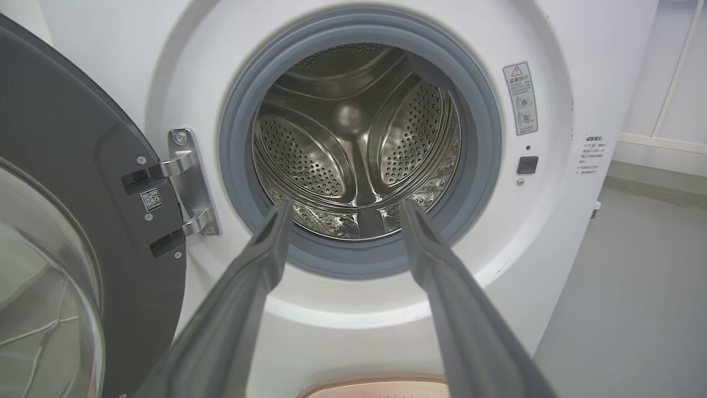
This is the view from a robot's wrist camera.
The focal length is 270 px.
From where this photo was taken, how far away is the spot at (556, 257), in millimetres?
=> 382mm
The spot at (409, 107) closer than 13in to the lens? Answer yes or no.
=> no
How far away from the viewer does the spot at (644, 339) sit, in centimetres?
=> 59.4cm
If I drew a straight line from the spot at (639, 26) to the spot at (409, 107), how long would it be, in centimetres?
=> 45.5cm
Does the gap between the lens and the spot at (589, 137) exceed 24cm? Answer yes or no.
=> yes
